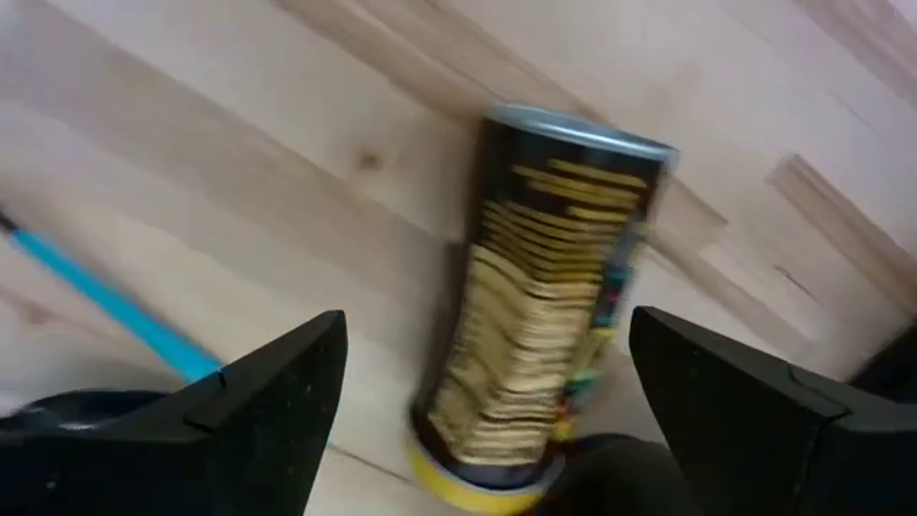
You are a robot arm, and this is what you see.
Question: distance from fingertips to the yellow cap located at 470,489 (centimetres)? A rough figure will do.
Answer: About 5 centimetres.

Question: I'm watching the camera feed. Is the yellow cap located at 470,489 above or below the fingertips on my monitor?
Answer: Below.

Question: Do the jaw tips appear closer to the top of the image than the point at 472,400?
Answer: Yes.

